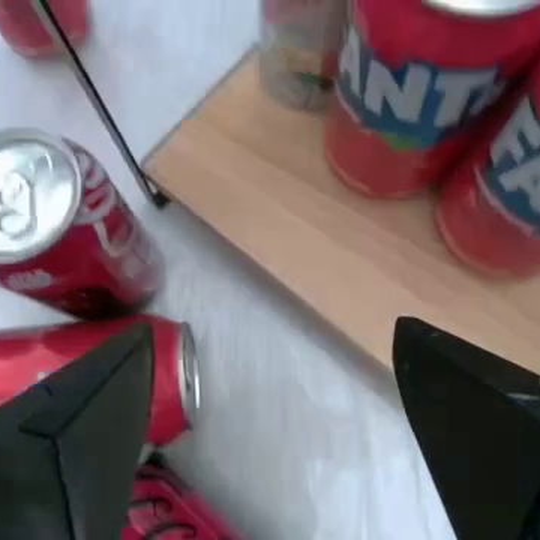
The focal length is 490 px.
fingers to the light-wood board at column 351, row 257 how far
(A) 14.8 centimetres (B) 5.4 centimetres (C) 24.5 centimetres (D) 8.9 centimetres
(A)
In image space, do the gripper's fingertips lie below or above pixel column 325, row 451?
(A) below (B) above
(B)
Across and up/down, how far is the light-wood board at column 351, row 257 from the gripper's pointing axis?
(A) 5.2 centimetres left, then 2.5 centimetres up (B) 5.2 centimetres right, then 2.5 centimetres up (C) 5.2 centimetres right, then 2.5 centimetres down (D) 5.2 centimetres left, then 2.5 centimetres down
(C)
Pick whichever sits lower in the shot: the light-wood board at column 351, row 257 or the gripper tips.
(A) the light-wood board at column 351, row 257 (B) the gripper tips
(B)
